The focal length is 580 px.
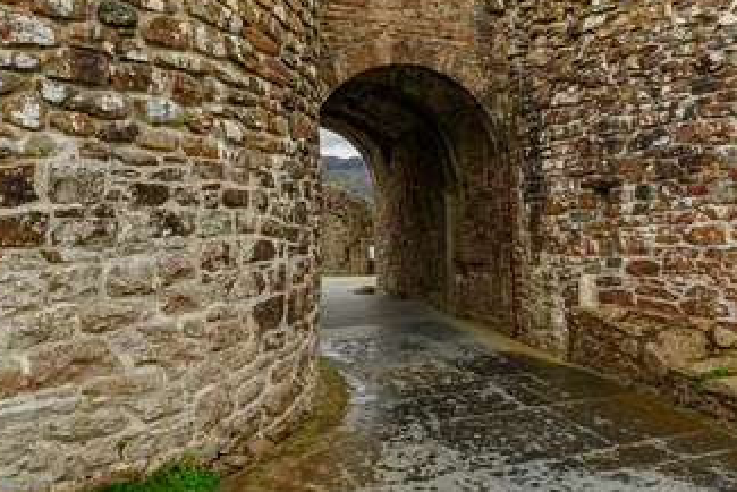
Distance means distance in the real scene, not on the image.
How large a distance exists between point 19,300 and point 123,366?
0.64m

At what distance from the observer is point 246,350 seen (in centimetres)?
400

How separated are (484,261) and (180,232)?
19.7ft

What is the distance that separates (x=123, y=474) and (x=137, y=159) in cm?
171

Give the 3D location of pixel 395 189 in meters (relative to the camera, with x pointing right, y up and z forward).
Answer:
(0.59, 1.23, 12.06)

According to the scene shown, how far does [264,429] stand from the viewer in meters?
4.25

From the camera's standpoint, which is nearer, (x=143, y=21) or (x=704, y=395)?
(x=143, y=21)

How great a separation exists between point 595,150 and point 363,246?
49.4ft

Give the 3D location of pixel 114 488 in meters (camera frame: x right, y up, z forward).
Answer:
(-1.33, -1.25, 3.35)

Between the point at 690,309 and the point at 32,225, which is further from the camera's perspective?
the point at 690,309

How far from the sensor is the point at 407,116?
9.75 m

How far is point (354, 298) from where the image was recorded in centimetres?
1265

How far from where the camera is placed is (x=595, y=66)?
6.50 metres

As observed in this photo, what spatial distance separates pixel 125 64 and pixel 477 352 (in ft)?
17.1

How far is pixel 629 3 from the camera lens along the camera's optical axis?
617cm

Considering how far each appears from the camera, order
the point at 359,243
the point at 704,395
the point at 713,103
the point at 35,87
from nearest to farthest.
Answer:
1. the point at 35,87
2. the point at 704,395
3. the point at 713,103
4. the point at 359,243

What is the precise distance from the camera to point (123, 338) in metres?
3.34

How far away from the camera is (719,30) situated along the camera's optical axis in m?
5.52

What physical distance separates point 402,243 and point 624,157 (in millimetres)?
6257

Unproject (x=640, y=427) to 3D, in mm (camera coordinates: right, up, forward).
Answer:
(2049, -1330, 4511)

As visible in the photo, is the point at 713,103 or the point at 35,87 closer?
the point at 35,87

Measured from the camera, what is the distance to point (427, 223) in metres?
10.9

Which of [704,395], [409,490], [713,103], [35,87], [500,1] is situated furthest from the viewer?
[500,1]
